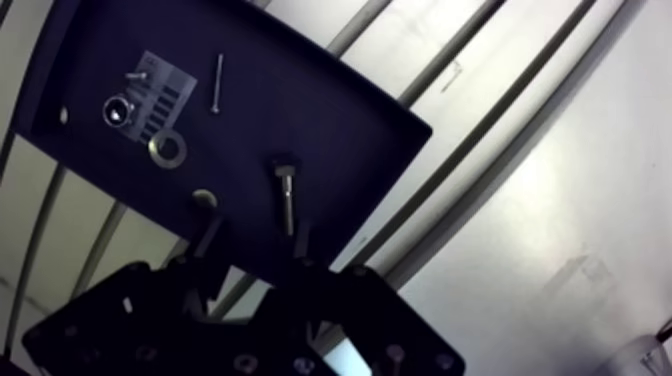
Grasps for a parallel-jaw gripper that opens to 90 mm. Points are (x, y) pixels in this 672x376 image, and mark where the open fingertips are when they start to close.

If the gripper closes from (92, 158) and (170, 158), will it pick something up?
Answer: No

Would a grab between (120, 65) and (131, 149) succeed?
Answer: Yes

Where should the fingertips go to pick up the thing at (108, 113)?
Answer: [[112, 76], [135, 139]]

